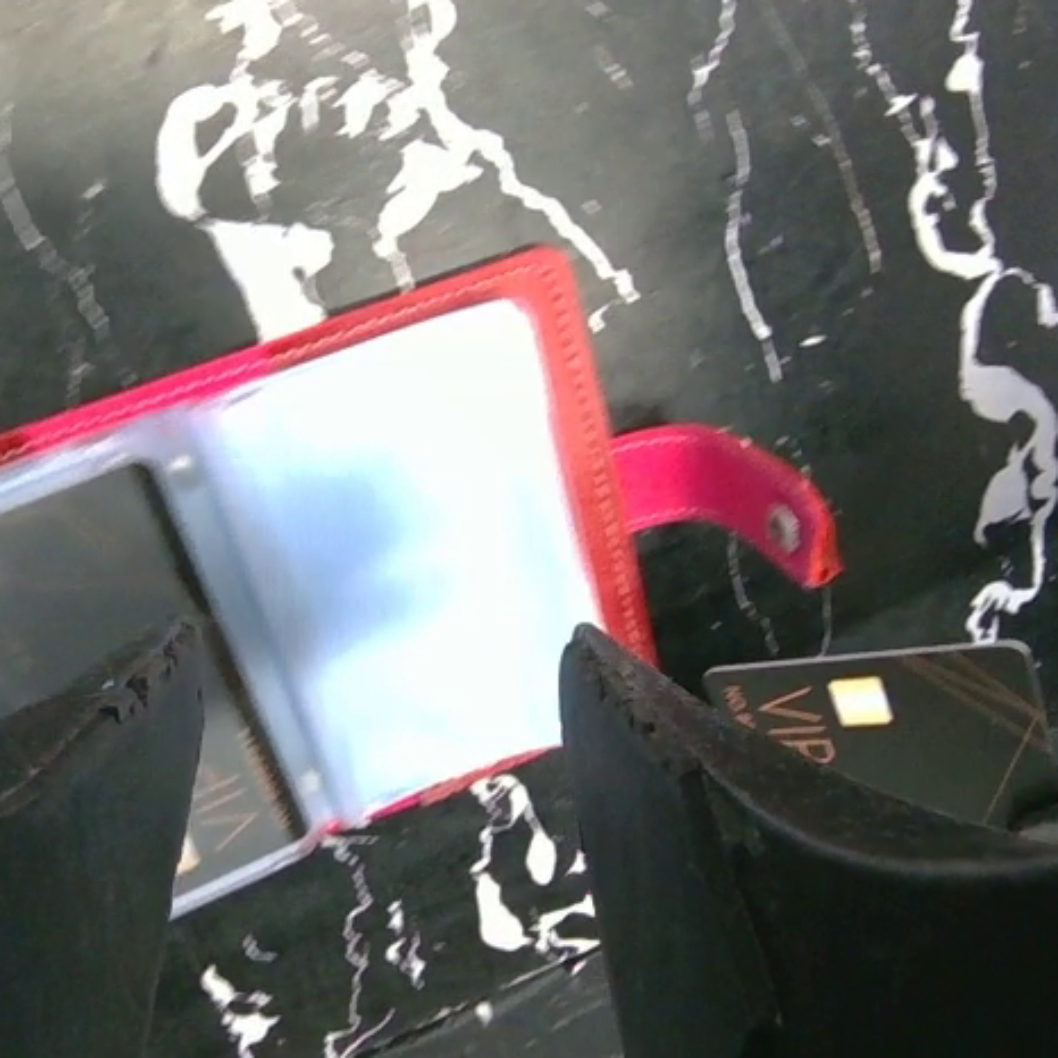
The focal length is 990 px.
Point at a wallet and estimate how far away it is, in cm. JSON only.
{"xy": [366, 491], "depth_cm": 17.8}
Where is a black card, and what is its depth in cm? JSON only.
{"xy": [19, 598], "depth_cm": 16.4}
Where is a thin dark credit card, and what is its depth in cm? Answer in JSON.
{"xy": [922, 718], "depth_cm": 17.3}
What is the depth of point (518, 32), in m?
0.167
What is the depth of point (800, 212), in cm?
19.2
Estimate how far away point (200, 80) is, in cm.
15.7
